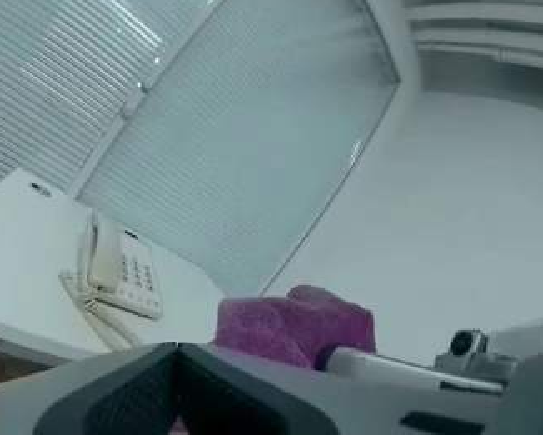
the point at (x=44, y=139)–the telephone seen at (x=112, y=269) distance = 0.539 m
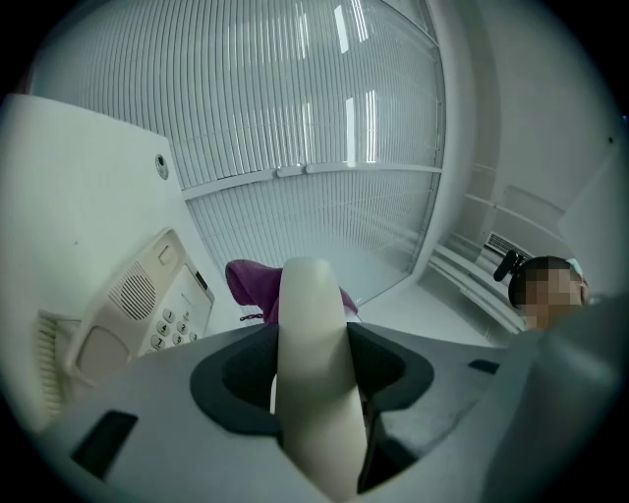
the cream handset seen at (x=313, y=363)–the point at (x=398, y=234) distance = 1.148 m
